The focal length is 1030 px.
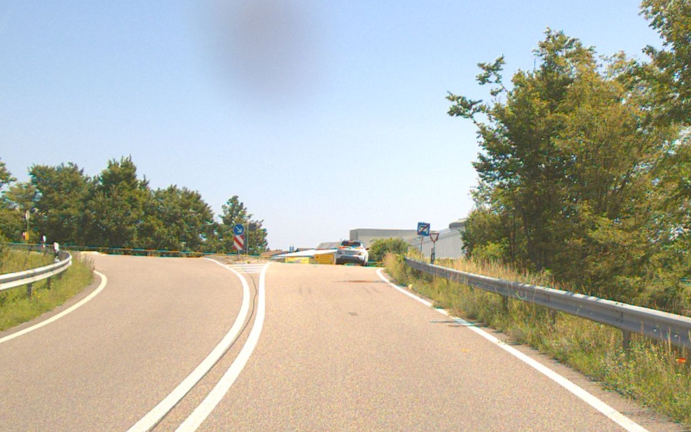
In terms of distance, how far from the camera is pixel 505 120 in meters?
34.9

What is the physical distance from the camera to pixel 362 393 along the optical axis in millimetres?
10559

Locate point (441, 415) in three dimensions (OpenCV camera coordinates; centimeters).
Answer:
(86, 170, 911)

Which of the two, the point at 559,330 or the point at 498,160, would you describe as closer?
the point at 559,330

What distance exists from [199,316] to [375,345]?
663 cm

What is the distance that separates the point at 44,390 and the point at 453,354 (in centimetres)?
547

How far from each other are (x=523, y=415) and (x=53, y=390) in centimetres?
514

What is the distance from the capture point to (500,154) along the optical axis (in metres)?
36.6

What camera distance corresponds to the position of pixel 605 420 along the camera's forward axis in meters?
8.70

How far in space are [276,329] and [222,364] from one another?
509 centimetres

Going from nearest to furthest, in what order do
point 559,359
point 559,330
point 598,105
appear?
point 559,359, point 559,330, point 598,105

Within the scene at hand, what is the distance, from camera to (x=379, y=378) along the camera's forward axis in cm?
1173

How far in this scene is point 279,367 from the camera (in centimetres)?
1254

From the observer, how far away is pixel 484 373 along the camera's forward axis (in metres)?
11.8

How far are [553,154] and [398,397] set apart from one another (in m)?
27.1

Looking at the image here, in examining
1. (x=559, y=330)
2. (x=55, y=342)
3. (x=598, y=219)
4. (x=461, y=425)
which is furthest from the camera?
(x=598, y=219)

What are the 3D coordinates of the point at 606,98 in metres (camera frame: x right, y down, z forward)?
(8.51, -3.67, 33.01)

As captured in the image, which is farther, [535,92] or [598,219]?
[535,92]

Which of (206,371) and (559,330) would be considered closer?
(206,371)

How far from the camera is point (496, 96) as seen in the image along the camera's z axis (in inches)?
1376

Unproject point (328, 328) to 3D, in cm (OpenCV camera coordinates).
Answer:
(-28, 188, 1808)

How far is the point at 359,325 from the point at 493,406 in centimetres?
941

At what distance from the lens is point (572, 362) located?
1273 centimetres
